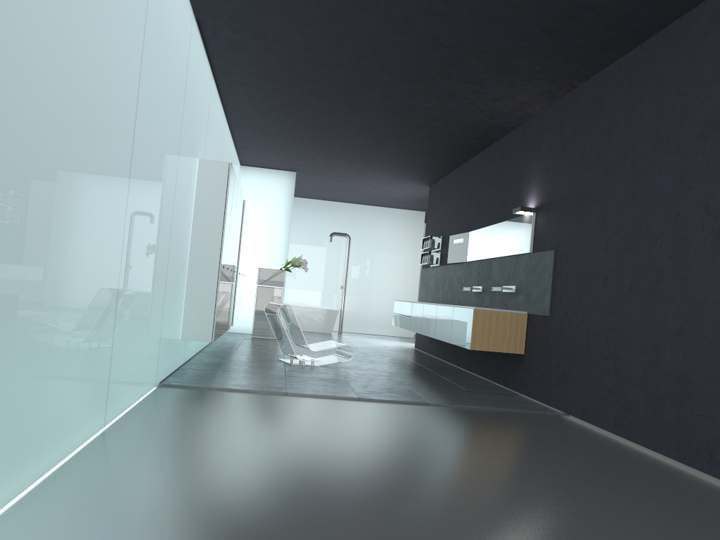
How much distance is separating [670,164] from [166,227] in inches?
182

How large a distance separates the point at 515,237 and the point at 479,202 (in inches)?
80.7

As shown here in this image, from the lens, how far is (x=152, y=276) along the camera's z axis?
5560 mm

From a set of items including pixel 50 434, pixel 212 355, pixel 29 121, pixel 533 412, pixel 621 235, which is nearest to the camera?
pixel 29 121

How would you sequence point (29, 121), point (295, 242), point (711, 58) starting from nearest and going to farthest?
point (29, 121), point (711, 58), point (295, 242)

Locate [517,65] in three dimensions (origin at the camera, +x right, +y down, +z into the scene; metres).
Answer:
(1.74, -2.41, 6.88)

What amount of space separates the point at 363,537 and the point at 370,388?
180 inches

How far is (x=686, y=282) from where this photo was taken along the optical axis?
5059 millimetres

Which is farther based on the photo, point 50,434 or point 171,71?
point 171,71

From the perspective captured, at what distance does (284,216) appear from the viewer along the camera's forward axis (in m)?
14.2

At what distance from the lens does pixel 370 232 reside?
60.0 feet

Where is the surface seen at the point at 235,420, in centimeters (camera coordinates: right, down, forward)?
(-101, 111, 506)

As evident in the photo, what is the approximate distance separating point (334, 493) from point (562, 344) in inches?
175

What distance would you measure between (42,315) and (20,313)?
0.86 ft

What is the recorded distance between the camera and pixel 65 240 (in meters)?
3.24

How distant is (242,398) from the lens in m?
6.10

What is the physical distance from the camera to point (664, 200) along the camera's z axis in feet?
17.9

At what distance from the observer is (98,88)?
3.54 metres

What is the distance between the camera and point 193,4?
20.1 feet

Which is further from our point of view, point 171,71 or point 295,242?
point 295,242

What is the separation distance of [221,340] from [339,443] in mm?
7650

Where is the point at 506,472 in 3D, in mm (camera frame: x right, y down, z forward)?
(994, 1283, 4226)

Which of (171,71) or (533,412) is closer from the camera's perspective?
(171,71)
